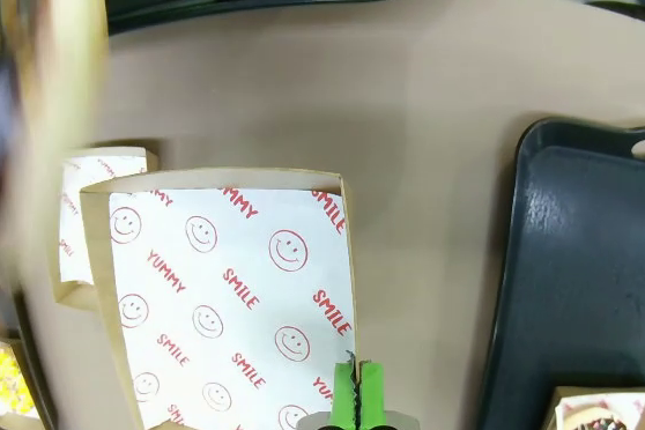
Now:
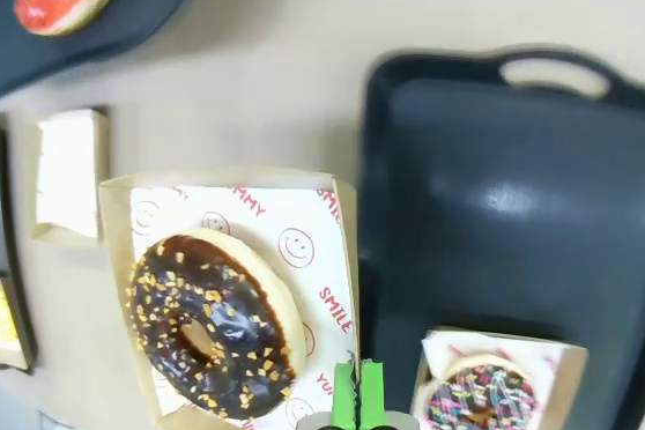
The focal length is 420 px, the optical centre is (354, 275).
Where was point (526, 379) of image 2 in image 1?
[627, 426]
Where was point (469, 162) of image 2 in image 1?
[595, 231]
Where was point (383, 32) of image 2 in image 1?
[521, 91]
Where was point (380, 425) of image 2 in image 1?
on the gripper
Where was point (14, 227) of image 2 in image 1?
[23, 281]
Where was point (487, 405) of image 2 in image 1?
out of view
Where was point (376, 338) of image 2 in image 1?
[490, 401]
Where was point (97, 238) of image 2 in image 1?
hidden
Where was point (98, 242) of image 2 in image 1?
hidden
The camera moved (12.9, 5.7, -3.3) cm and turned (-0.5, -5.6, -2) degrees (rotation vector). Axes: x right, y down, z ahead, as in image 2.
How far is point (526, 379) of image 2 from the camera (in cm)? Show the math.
Same point in image 1: (627, 426)
Lens distortion: too large to triangulate
Depth: about 32.2 cm
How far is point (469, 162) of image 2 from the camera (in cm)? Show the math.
Same point in image 1: (595, 231)
Lens distortion: too large to triangulate
Depth: about 30.6 cm
